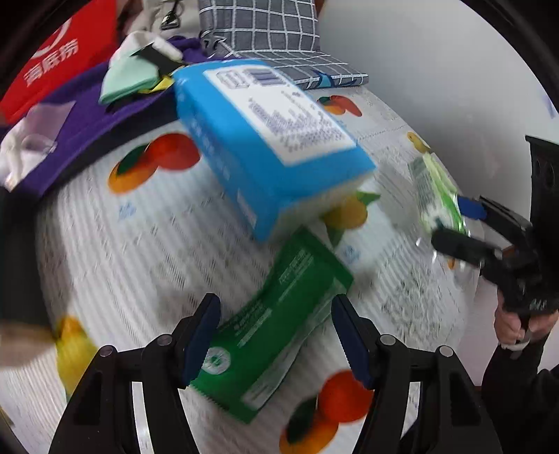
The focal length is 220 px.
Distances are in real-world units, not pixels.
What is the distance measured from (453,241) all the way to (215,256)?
15.5 cm

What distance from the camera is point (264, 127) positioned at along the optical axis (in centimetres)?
10.8

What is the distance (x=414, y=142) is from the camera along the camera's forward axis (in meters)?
0.276

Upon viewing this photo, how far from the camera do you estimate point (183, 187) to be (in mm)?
148

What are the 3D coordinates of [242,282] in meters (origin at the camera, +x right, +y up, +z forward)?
(-0.021, -0.025, 0.133)

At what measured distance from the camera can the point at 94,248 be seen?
0.113 metres

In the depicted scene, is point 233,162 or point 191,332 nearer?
point 191,332

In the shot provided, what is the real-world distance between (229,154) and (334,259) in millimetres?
100

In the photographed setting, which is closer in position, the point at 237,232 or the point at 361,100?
the point at 237,232

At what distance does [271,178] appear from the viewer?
0.098 metres

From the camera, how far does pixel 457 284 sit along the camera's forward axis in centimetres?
18.8

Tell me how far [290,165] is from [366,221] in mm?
105

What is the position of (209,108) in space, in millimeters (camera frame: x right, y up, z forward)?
(-41, 82, 108)

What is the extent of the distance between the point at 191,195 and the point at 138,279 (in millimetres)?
72

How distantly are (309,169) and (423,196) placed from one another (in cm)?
8.1

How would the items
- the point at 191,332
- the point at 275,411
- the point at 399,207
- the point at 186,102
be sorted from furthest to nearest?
the point at 399,207 > the point at 186,102 > the point at 275,411 > the point at 191,332

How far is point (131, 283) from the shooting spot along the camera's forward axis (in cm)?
11.4

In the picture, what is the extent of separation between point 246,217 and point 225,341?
78 millimetres

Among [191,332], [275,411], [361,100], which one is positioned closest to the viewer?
[191,332]

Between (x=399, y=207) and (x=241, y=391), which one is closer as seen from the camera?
(x=241, y=391)

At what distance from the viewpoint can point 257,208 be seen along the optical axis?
0.367 ft

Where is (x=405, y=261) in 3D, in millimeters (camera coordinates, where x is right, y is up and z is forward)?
(120, -18, 173)

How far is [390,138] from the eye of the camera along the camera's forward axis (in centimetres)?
25.4
